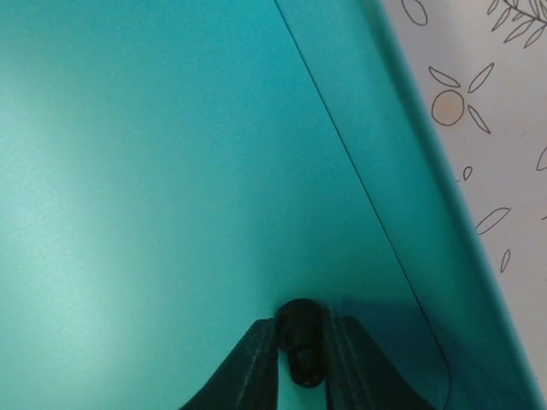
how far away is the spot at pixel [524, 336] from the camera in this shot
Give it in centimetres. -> 10.8cm
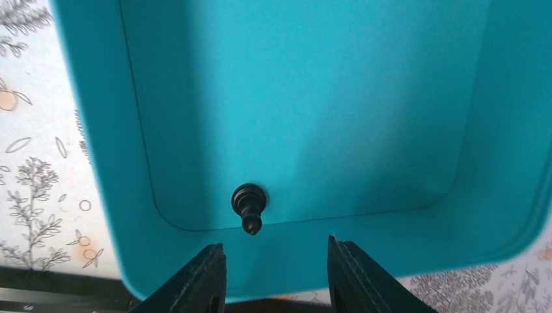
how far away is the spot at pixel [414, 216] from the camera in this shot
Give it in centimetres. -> 17.1cm
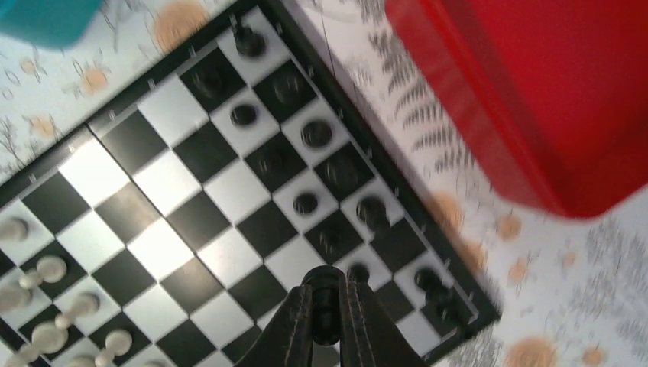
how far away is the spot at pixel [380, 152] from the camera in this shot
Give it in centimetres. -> 21.4cm
